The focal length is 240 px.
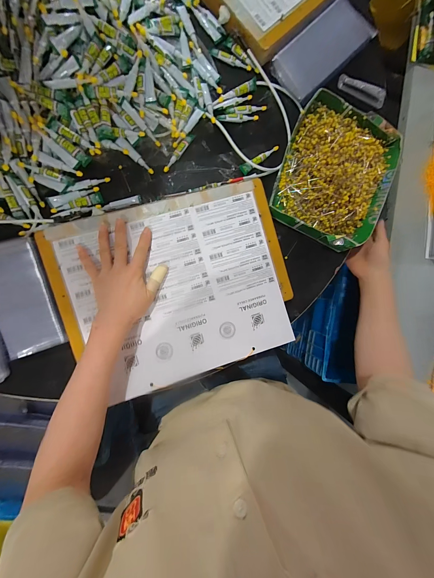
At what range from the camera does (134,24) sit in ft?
1.33

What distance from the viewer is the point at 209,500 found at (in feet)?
0.62

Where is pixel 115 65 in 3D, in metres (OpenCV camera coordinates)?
(-0.168, -0.368, 0.393)

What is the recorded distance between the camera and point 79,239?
0.38 meters

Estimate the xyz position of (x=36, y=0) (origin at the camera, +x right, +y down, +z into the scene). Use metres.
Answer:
(-0.282, -0.453, 0.373)

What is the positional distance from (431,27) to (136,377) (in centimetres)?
89.3

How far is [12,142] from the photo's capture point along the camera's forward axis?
1.236ft

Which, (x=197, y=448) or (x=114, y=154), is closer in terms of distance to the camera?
(x=197, y=448)

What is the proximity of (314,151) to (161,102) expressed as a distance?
288 millimetres

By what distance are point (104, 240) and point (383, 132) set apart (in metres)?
0.57

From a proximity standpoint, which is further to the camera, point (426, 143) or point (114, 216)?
point (426, 143)

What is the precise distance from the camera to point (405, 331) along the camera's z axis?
1.879 ft

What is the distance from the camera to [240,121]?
1.479ft

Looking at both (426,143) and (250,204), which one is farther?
(426,143)

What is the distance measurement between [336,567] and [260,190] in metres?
0.44

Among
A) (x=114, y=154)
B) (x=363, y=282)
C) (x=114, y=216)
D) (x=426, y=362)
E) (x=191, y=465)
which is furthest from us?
(x=426, y=362)

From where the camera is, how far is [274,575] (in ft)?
0.45

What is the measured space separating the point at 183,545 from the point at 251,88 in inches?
25.03

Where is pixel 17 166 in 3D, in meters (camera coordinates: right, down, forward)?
(-0.319, -0.195, 0.380)

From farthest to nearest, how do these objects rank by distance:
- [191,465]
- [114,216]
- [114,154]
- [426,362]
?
1. [426,362]
2. [114,154]
3. [114,216]
4. [191,465]

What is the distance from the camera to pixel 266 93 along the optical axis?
465mm

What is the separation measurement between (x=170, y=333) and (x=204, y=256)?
0.470 feet

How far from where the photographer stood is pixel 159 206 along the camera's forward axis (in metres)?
0.40
